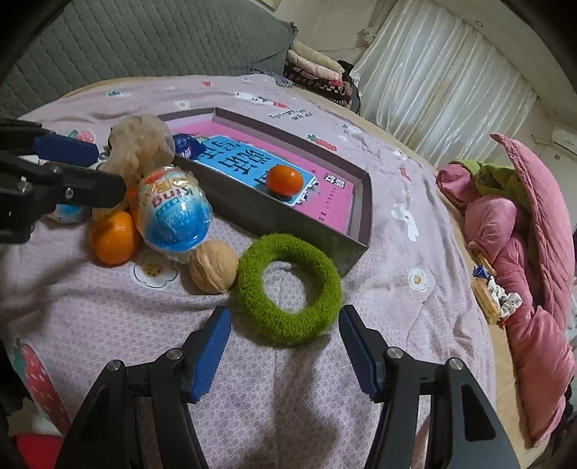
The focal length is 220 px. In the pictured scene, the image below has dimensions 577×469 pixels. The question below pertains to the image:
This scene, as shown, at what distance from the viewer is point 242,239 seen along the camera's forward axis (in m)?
0.173

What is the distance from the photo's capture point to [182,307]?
0.121 m

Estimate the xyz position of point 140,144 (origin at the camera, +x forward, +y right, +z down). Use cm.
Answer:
(10.7, -9.3, -7.0)

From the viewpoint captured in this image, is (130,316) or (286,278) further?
(286,278)

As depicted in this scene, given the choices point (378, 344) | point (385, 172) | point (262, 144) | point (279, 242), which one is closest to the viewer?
point (378, 344)

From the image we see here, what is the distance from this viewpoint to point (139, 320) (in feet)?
0.342

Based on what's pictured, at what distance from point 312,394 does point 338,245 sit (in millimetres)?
106

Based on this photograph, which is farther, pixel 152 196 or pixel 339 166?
pixel 339 166

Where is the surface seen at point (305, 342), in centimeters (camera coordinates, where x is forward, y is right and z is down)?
(13.0, 1.2, 5.6)

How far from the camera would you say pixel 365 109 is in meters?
2.112

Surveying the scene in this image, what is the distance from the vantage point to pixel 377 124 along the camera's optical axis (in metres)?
2.190

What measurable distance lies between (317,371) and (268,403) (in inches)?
1.43

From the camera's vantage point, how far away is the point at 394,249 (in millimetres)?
252

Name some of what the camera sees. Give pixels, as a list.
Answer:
- fuzzy green ring [289, 289]

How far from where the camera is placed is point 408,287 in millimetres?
217

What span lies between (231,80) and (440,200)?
0.881 meters

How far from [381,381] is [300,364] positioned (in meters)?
0.064

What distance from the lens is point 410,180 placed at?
535 mm
